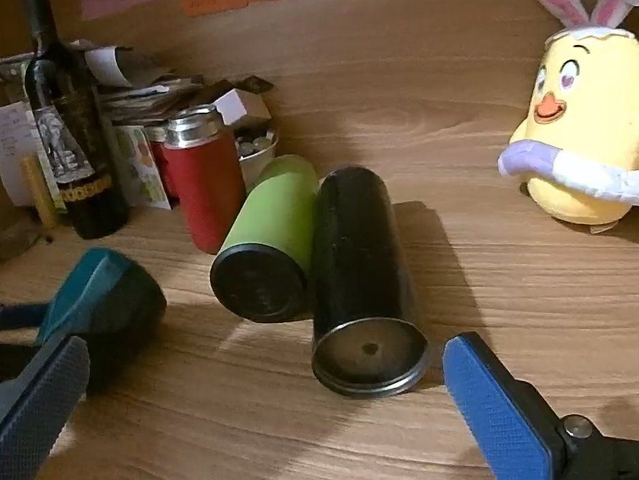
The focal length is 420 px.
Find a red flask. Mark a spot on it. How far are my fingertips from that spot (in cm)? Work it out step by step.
Where the fingertips would meet: pixel (269, 332), depth ≈ 12.9 cm
Red flask: pixel (202, 161), depth ≈ 34.4 cm
Forward = object depth - fingertip depth = 34.4 - 12.9 = 21.5 cm
Right of the fingertips ≈ -5.3 cm
Down from the fingertips ≈ -8.2 cm
Total distance = √(forward² + right² + down²) = √(21.5² + (-5.3)² + (-8.2)²) = 23.6 cm
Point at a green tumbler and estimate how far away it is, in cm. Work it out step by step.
Position in the image: (259, 275)
Opposite edges: (227, 234), (311, 241)
Span in the image = √((311 - 227)² + (241 - 234)²) = 84 px
Real span ≈ 5.9 cm
Depth = focal length × real span / span in the image = 420 × 5.9 / 84 = 29.5 cm
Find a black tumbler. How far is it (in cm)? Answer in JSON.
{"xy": [369, 343], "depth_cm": 21.0}
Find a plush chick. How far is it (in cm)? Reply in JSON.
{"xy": [597, 96], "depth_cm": 24.0}
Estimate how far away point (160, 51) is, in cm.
53.2
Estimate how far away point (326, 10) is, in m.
0.43
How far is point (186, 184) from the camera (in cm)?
35.5
